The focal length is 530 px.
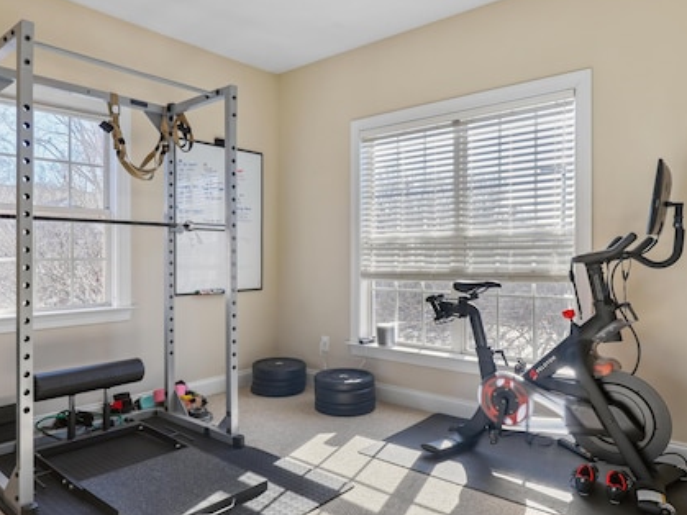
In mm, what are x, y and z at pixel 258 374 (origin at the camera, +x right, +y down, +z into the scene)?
(-673, 911, 4158)

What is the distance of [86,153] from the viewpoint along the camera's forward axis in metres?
3.43

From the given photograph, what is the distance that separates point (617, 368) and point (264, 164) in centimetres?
304

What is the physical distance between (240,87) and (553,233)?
2.70 meters

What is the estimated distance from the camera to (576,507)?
2.47 m

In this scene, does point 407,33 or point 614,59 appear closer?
point 614,59

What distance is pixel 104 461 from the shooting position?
278 cm

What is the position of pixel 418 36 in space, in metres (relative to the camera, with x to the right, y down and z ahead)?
(0.53, -1.59, 3.83)

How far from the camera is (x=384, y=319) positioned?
4130mm

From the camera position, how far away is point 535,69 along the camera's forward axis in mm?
3335

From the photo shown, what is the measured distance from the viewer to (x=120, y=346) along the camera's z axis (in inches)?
140

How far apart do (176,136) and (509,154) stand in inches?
82.9

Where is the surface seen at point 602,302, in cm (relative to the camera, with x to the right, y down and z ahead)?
(126, 22, 272)

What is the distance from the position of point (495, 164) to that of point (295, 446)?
2144mm

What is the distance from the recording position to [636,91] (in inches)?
117

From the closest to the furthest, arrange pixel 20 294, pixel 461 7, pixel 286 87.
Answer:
pixel 20 294 → pixel 461 7 → pixel 286 87

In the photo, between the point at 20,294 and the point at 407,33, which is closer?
the point at 20,294

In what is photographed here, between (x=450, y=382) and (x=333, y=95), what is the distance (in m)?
2.39

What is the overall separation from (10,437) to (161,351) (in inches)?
42.9

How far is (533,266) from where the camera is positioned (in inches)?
132

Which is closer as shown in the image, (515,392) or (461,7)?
(515,392)

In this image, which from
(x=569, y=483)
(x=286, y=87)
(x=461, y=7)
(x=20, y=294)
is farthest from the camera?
(x=286, y=87)

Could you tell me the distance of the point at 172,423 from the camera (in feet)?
11.1
